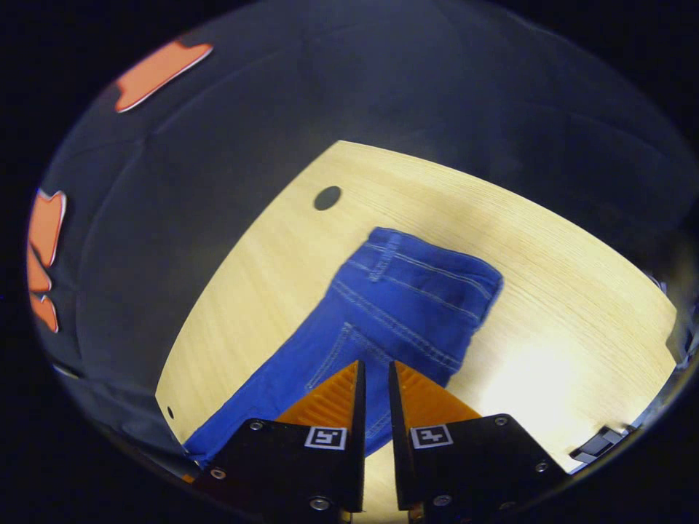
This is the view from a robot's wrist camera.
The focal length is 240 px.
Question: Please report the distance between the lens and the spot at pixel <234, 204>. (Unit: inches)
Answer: Around 18.4 inches.

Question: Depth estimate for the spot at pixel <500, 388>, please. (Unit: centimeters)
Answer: Estimated at 17.3 centimeters.

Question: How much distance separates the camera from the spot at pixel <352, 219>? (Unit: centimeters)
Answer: Somewhere near 38.0 centimeters.

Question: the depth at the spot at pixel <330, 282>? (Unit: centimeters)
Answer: Looks like 34.1 centimeters.

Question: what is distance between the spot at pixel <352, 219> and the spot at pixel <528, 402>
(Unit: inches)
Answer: ~15.3 inches

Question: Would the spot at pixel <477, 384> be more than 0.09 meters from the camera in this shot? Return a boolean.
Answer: true

